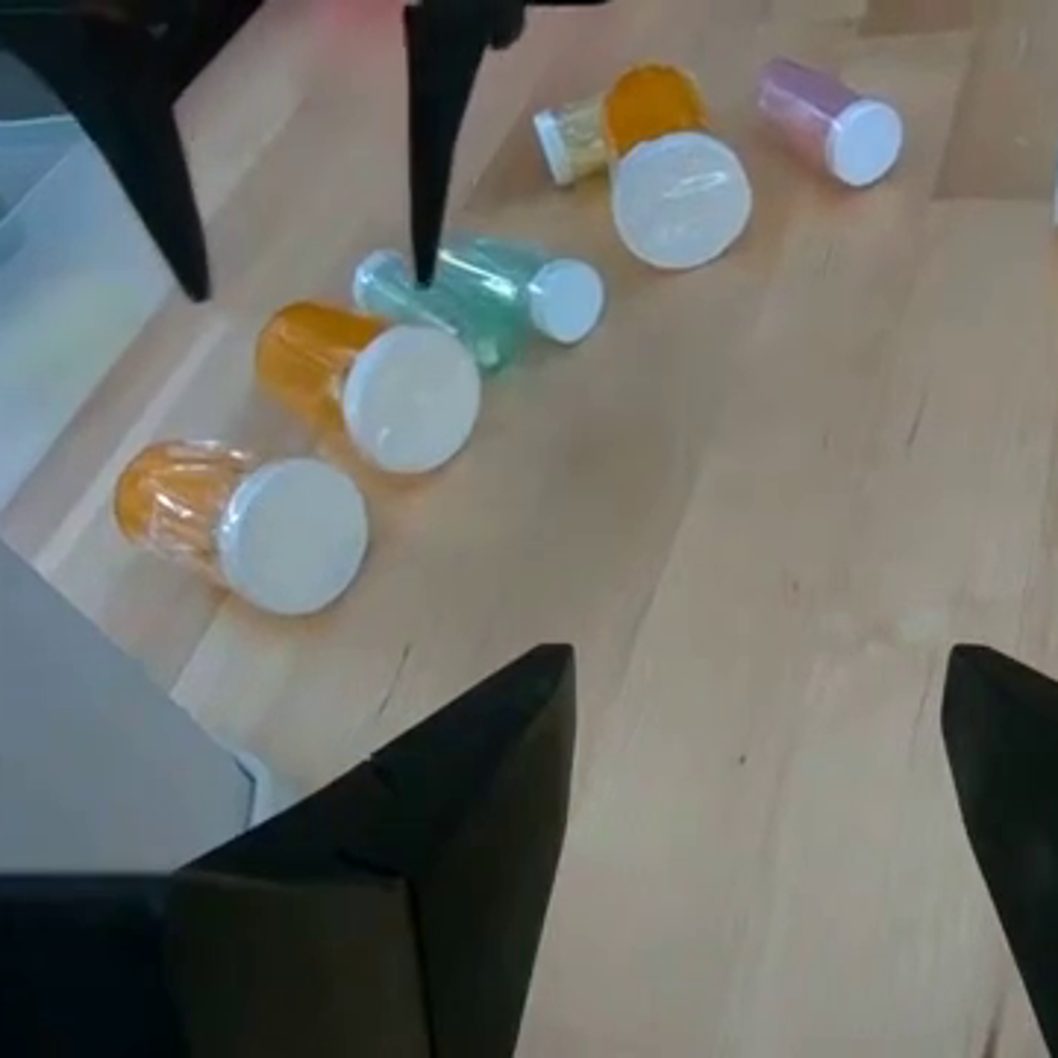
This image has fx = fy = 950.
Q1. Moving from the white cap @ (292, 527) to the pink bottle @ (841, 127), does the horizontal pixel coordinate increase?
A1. yes

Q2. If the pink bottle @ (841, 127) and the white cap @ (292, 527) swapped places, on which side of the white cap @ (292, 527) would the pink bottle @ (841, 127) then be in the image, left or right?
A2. left

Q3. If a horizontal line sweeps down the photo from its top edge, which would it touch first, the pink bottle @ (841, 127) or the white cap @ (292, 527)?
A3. the pink bottle

